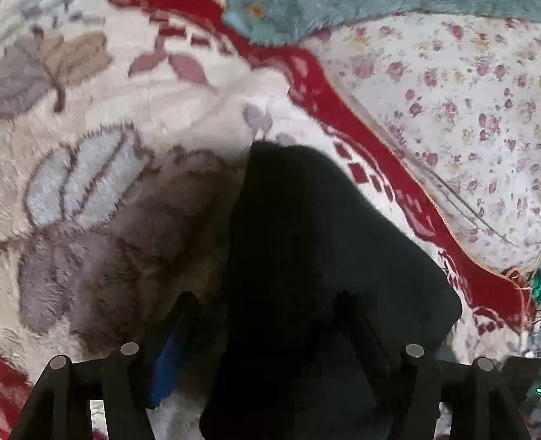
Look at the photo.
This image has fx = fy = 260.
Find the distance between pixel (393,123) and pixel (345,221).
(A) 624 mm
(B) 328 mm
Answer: B
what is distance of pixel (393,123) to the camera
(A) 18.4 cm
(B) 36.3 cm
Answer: B
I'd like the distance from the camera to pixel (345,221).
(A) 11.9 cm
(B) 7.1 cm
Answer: A
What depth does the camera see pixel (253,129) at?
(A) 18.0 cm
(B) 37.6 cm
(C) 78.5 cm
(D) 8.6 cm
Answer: A
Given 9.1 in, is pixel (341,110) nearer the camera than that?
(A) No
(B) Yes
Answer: A
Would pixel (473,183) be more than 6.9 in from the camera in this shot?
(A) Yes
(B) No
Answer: A
